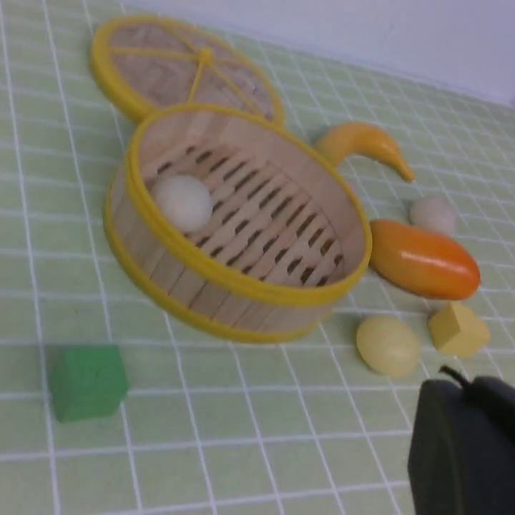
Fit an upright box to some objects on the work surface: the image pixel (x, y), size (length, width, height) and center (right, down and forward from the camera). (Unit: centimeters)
green block: [86, 382]; [3.7, 3.5, 3.4]; [-10.5, 8.0, 38.4] cm

